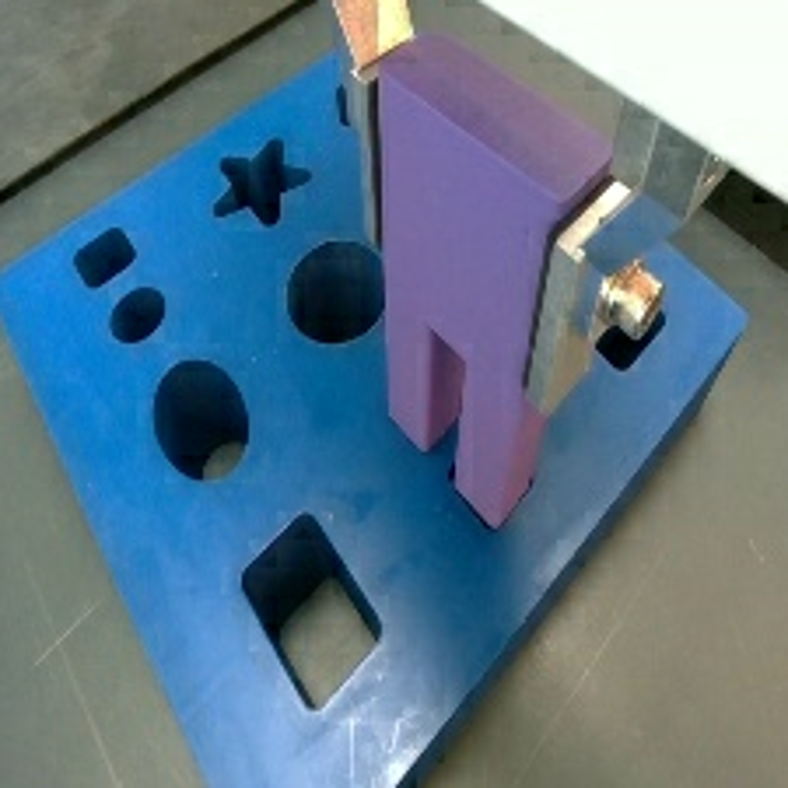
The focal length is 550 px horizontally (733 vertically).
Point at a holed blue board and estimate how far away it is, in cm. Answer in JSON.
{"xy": [453, 597], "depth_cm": 17.8}
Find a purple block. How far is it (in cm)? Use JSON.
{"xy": [481, 169], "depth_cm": 12.2}
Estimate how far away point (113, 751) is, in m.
0.20
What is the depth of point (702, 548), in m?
0.23
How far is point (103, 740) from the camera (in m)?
0.21
